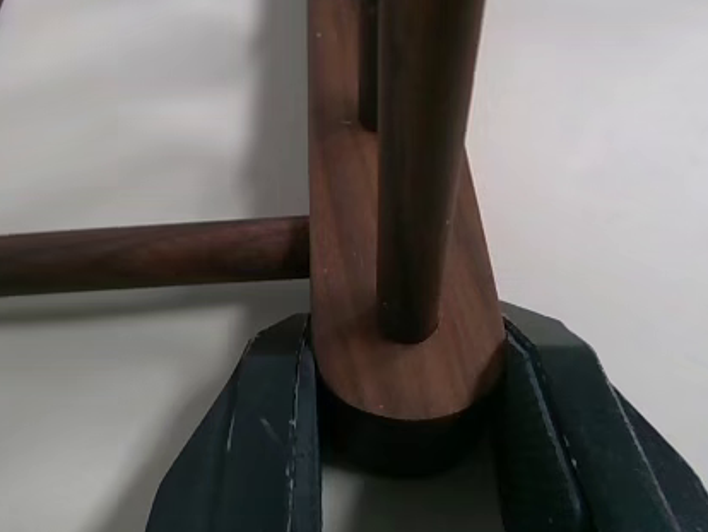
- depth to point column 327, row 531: 9.1 cm
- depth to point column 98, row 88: 14.9 cm
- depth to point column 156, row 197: 12.8 cm
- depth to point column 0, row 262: 9.7 cm
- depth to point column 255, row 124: 14.0 cm
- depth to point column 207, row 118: 14.1 cm
